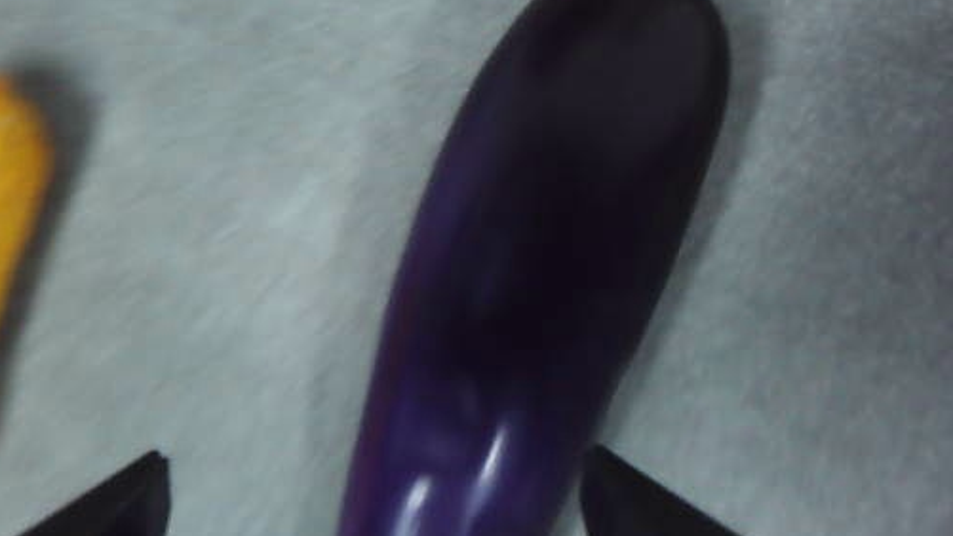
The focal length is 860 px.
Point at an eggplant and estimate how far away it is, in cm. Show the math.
Pixel: (573, 160)
Edge pixels: (388, 308), (609, 396)
Span in the image = sqrt((609 - 388)^2 + (396 - 308)^2) = 238 px
Physical span ≈ 4.7 cm
Distance = focal length * physical span / span in the image = 860 * 4.7 / 238 = 17.0 cm
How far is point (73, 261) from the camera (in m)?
0.231
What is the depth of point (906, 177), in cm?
18.4
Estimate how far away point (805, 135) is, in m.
0.189
